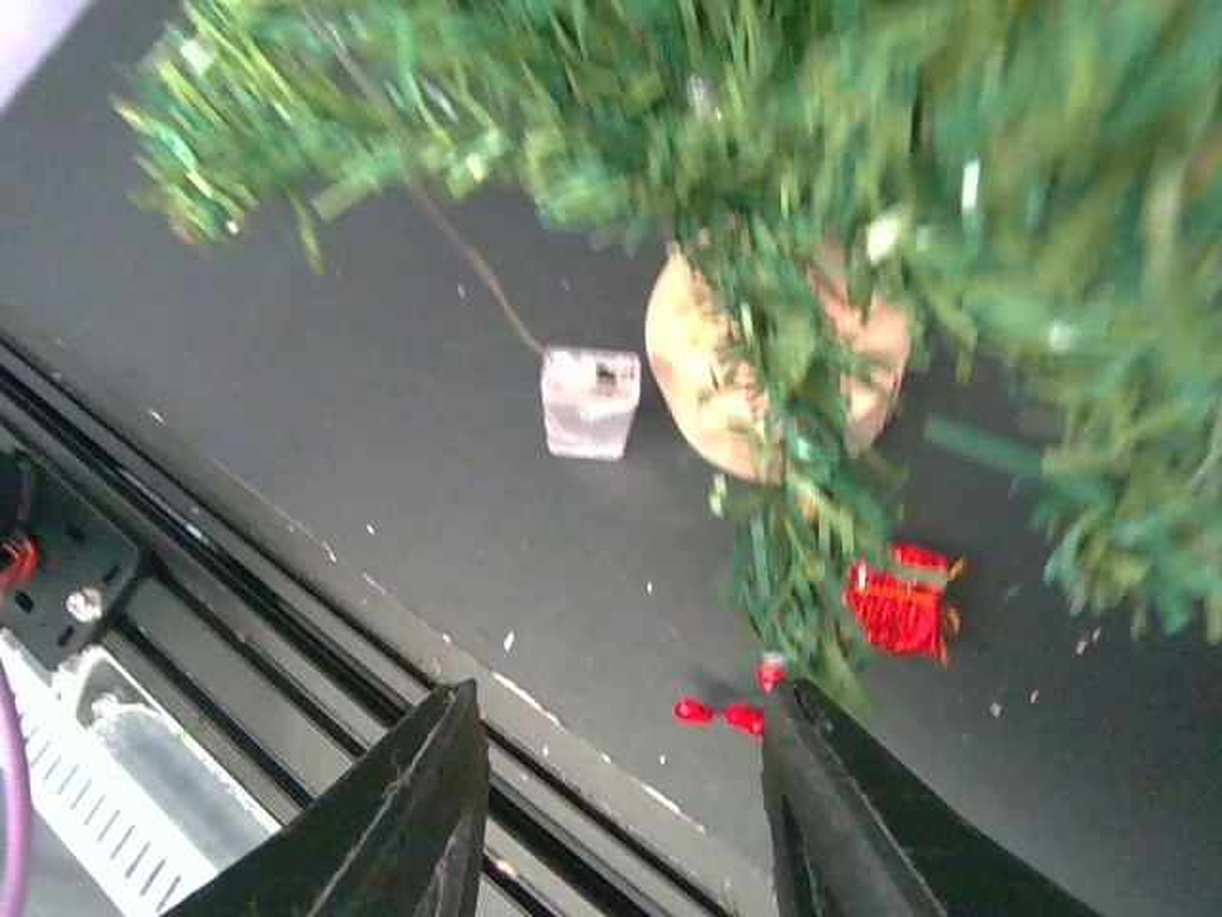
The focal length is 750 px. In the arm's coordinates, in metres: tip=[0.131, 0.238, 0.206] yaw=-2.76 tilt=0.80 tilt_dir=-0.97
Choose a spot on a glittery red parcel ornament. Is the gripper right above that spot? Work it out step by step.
Glittery red parcel ornament: at (902, 610)
Where the gripper would land: (740, 716)
Offset right in the picture ~ 0.056 m
Offset up in the picture ~ 0.033 m
Picture right, in the arm's axes = (cos(yaw), sin(yaw)) = (cos(-2.76), sin(-2.76)) = (-0.928, -0.372)
Picture up, in the arm's axes = (-sin(yaw), cos(yaw)) = (0.372, -0.928)
Move = offset right * picture right + offset up * picture up = 0.056 * (-0.928, -0.372) + 0.033 * (0.372, -0.928) = (-0.040, -0.051) m
New position = tip + move = (0.131, 0.238) + (-0.040, -0.051) = (0.091, 0.187) m
Distance to move = sqrt((-0.040)**2 + (-0.051)**2) = 0.065 m
Lined up (within 0.02 m)? 0.065 >= 0.02, so no
